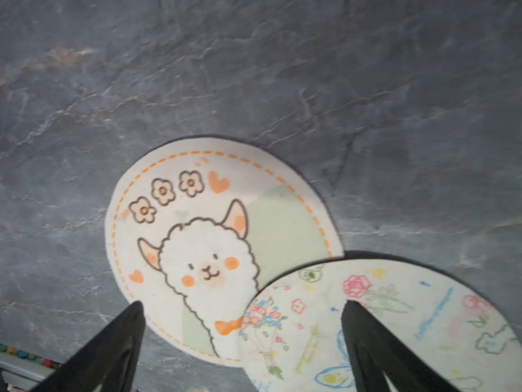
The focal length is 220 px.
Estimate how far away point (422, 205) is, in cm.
12.1
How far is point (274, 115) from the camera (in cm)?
12.4
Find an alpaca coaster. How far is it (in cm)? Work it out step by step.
Pixel: (216, 218)
Edge pixels: (132, 166), (263, 286)
Span in pixels = √((263 − 132)² + (286 − 166)²) = 178 px
Actual span ≈ 12.2 cm
Distance = focal length × actual span / span in pixels = 220 × 12.2 / 178 = 15.1 cm
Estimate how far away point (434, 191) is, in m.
0.118
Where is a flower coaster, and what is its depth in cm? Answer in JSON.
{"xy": [455, 331], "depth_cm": 13.7}
